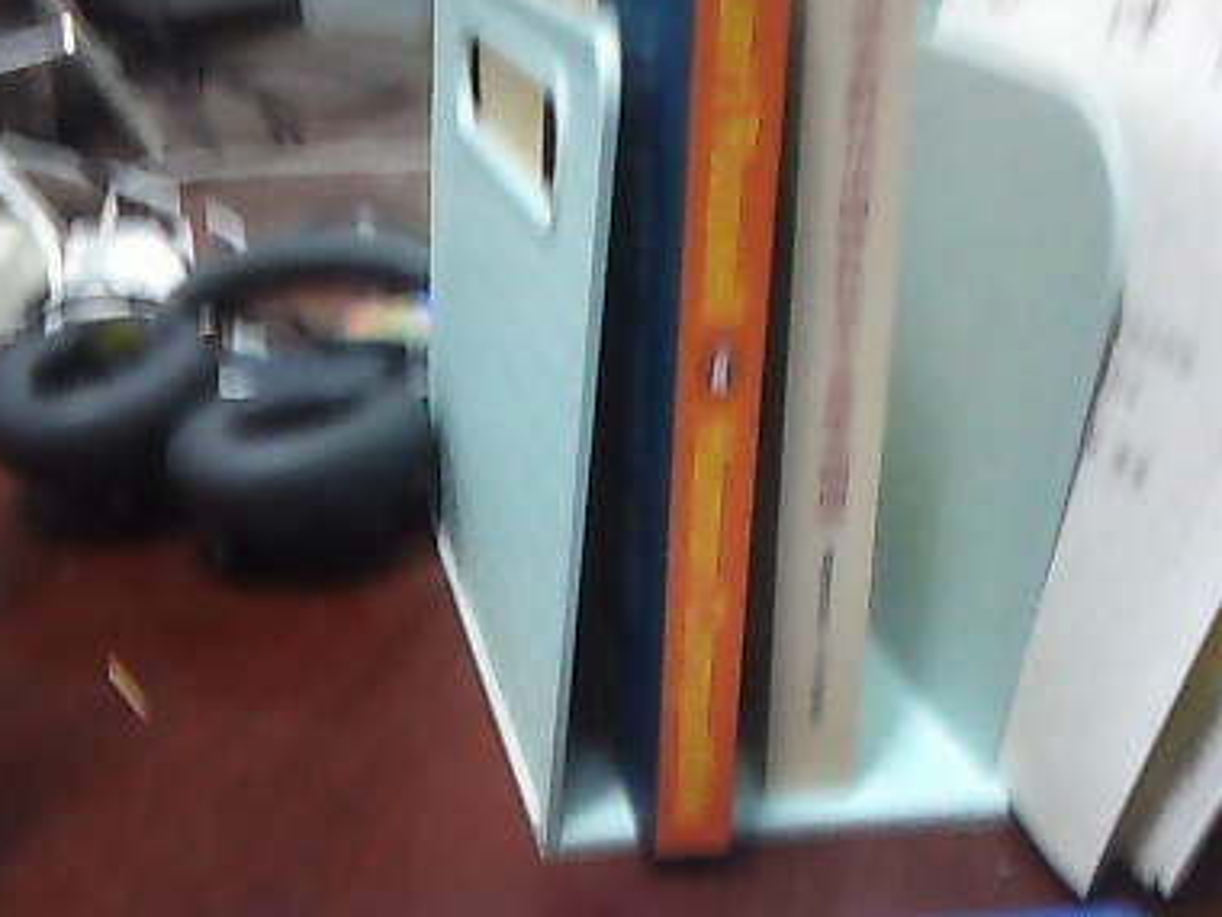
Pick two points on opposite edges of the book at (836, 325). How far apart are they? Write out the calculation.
Physical size ≈ 2.3 cm
Endpoints: (785, 323), (891, 329)
Size in pixels = √((891 − 785)² + (329 − 323)²) = 106 px
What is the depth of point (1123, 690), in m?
0.33
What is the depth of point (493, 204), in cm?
38.1
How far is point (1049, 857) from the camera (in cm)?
35.1
